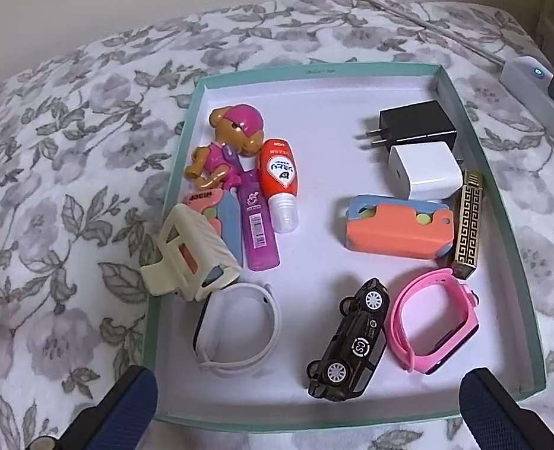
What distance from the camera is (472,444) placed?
0.16 meters

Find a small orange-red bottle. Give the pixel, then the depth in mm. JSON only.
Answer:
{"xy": [281, 176], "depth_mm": 254}

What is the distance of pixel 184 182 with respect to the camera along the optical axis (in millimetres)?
268

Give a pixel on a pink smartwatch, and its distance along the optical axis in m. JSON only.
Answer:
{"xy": [436, 325], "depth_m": 0.203}

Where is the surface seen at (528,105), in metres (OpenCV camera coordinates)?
(0.252, -0.130, 0.295)

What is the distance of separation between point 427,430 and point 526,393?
65mm

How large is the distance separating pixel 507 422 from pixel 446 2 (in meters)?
0.57

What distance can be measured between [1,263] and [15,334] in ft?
0.29

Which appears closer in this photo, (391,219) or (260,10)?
(391,219)

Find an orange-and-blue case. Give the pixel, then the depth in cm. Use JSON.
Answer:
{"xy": [397, 232], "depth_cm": 21.7}

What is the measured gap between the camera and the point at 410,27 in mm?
394

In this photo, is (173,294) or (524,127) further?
(524,127)

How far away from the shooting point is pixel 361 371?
0.568 ft

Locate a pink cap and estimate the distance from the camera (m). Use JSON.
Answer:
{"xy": [247, 117], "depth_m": 0.272}

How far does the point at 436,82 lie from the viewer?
0.31 m

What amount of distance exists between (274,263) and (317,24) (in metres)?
0.34

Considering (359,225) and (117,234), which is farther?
(117,234)

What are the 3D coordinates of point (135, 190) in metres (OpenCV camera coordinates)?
(-0.124, -0.032, 0.303)

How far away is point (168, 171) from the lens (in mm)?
308

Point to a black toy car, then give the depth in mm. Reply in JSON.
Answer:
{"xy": [353, 342], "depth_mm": 176}

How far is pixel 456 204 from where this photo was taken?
0.24m

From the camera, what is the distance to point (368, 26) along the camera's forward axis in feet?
1.31

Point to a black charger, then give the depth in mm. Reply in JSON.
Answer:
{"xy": [418, 122], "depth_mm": 258}
